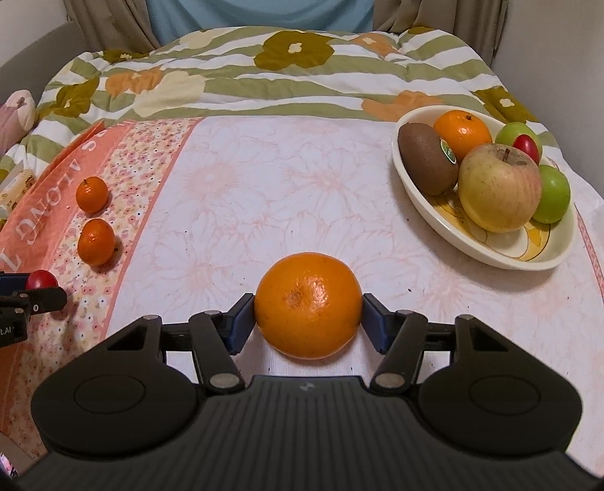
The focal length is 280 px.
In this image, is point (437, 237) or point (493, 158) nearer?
point (493, 158)

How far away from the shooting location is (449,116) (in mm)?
217

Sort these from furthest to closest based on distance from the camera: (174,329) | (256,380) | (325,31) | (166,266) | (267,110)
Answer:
(325,31)
(267,110)
(166,266)
(174,329)
(256,380)

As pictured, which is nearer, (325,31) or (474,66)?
(474,66)

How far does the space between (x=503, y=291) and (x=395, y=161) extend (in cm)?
13.2

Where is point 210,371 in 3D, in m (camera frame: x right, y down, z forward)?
(-0.024, 0.034, 0.061)

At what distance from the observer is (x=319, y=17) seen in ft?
3.602

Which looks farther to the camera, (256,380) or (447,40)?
(447,40)

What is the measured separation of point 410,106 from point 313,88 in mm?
251

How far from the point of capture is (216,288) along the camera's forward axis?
18.5cm

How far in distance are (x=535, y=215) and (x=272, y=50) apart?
88.4cm

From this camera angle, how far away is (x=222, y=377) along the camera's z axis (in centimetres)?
5.9

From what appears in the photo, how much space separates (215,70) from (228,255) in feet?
2.603

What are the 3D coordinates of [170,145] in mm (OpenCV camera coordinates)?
(-150, -97, 278)

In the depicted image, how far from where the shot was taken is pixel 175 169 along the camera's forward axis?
255mm

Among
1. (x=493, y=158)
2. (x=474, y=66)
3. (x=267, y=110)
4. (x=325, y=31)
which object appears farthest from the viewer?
(x=325, y=31)

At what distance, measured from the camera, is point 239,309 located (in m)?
0.116

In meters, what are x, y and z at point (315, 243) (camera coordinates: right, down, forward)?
(0.007, 0.008, 0.203)

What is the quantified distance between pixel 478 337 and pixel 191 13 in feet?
5.374

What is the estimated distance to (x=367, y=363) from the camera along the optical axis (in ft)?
0.506

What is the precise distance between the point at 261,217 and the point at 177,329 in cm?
13.7

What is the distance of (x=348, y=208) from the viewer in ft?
0.722

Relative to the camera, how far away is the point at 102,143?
288mm
